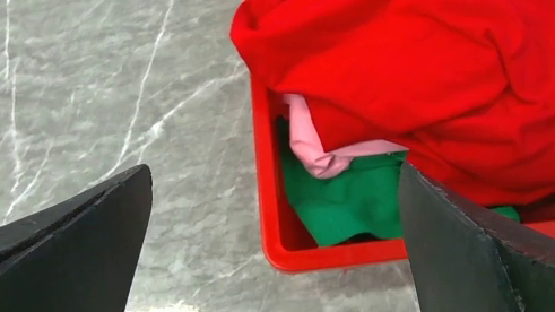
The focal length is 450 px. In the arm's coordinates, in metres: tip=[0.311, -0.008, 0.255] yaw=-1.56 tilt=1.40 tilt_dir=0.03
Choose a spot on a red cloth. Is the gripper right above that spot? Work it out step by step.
Red cloth: at (431, 45)
Spot straight below the gripper: (308, 296)
Gap right in the image ≈ 0.104 m
Gap up in the image ≈ 0.168 m
Image right, in the arm's axes = (cos(yaw), sin(yaw)) = (cos(-1.56), sin(-1.56)) = (0.011, -1.000)
Image up, in the arm's axes = (-sin(yaw), cos(yaw)) = (1.000, 0.011)
Move = gap right · image right + gap up · image up = 0.104 · (0.011, -1.000) + 0.168 · (1.000, 0.011) = (0.169, -0.102) m
Goal = tip + move = (0.311, -0.008) + (0.169, -0.102) = (0.480, -0.110) m
Distance to move = √(0.169² + (-0.102)²) = 0.197 m
Lined up (within 0.02 m)? 0.197 ≥ 0.02, so no
